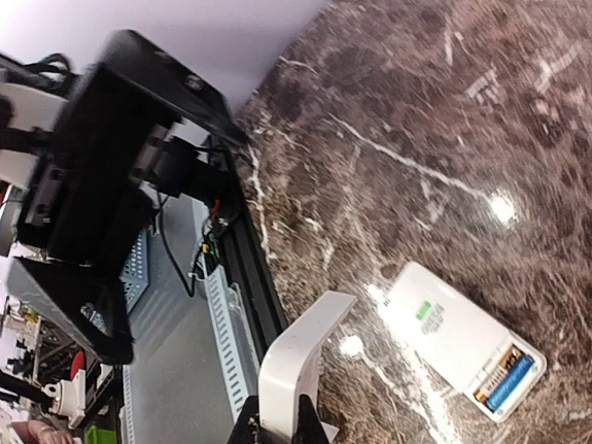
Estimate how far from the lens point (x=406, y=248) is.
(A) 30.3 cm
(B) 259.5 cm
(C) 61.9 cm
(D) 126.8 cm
A
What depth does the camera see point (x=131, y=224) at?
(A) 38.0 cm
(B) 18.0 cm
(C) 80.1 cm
B
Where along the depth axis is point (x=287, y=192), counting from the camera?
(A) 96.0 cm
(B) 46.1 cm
B
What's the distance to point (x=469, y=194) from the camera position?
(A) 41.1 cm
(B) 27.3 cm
B
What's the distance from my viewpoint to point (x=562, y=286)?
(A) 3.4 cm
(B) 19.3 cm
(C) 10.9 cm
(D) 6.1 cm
B
